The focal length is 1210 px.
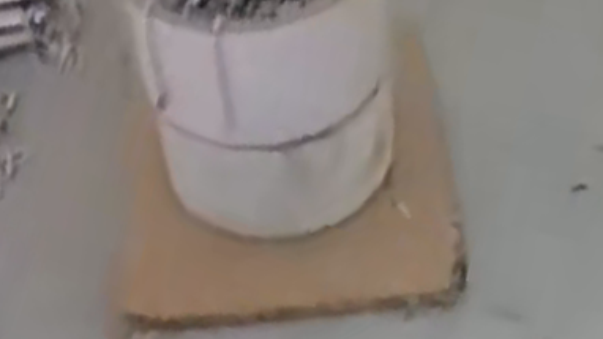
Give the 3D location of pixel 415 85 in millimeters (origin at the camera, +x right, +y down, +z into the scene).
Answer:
(45, -33, 478)

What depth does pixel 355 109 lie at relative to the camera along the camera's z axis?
40.0 centimetres

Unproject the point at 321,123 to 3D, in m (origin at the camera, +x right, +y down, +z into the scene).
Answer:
(0.006, -0.015, 0.392)

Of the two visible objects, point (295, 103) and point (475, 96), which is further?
point (475, 96)

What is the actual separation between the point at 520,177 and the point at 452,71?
0.06m

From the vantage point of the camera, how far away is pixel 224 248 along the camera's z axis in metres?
0.42

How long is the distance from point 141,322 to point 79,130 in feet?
0.34

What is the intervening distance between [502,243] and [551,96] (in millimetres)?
77

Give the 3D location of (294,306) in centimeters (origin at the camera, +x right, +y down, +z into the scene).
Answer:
(-0.2, 4.6, 40.8)

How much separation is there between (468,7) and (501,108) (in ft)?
0.19

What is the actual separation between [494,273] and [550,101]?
88 mm

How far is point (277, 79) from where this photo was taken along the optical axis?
1.222 ft

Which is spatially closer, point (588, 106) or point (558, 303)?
point (558, 303)

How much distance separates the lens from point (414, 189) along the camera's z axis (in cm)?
44.1

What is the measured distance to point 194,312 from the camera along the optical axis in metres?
0.41

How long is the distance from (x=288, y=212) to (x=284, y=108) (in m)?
0.04

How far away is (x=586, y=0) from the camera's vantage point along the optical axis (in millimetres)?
503

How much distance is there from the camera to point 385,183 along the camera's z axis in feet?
1.46

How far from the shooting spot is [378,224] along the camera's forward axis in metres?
0.43

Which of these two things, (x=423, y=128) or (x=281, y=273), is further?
(x=423, y=128)

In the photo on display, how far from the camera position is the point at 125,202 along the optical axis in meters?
0.45
